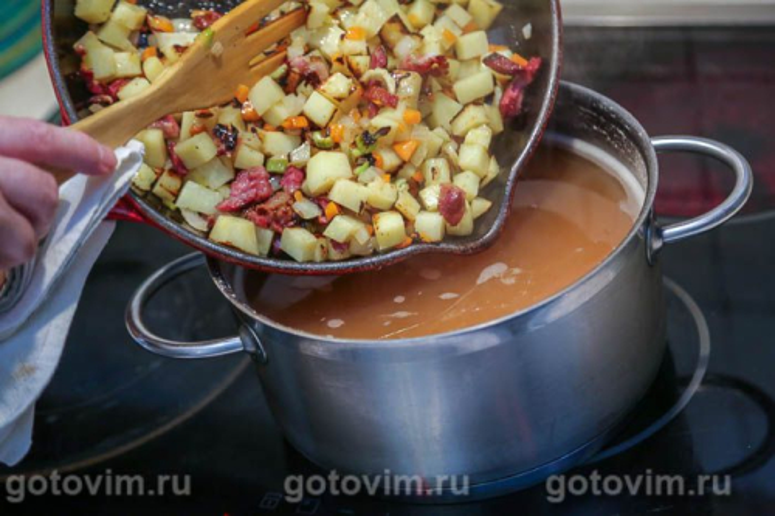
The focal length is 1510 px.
Operator: How much distance separates the camera from the stainless steel pot?
Robot: 738 mm
Operator: Please work out how wide the stainless steel pot is.
Robot: 266 mm
